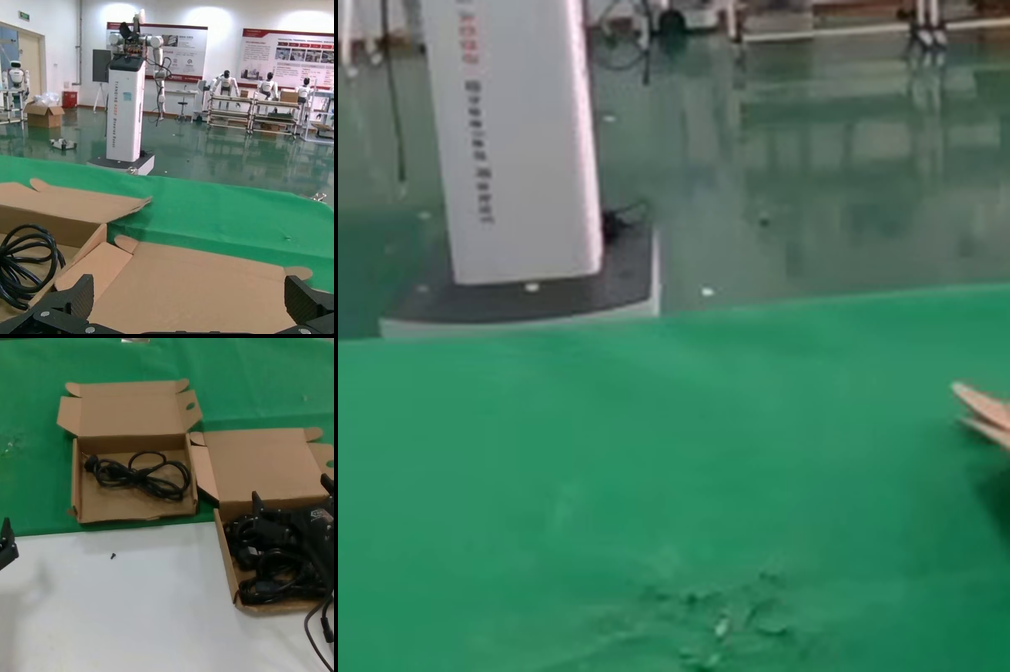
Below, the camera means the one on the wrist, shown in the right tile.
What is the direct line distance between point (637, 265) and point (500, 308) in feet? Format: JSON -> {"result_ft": 1.2}
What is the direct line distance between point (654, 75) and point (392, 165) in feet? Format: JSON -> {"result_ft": 4.2}
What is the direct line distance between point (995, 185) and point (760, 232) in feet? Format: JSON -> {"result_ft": 2.5}
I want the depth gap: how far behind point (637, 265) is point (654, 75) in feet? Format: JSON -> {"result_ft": 8.7}
